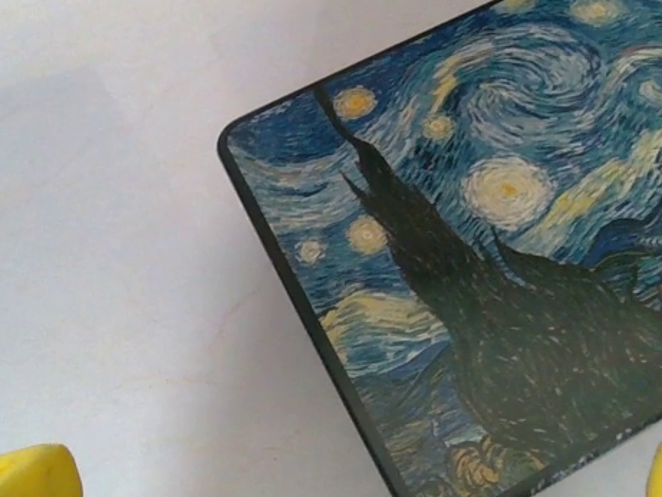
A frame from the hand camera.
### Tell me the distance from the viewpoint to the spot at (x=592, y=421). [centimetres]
16.3 cm.

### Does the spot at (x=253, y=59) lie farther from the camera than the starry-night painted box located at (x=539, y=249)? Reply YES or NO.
YES.

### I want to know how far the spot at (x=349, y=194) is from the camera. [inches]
8.4 in.

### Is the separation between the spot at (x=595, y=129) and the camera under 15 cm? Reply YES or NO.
NO.

